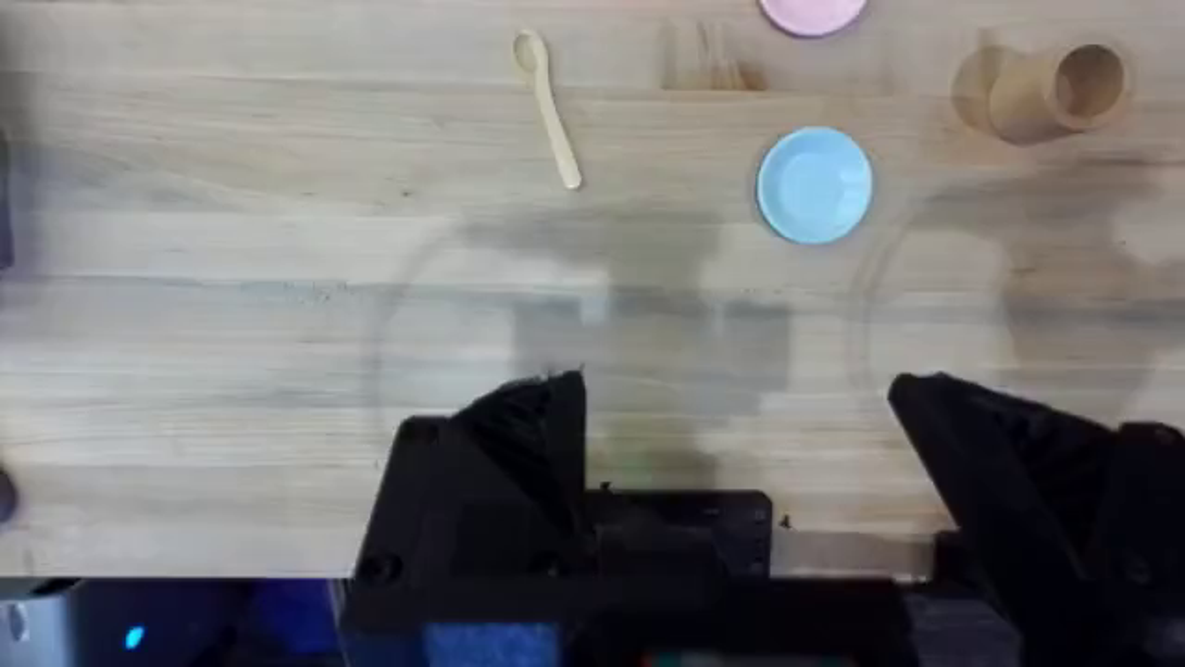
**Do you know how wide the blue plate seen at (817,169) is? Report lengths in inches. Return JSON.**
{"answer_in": 3.1}

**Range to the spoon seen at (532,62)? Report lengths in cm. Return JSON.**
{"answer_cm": 45.9}

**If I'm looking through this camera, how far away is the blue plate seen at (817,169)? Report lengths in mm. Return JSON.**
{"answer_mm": 465}

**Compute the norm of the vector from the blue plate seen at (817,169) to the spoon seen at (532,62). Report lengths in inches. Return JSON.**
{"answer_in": 8.2}

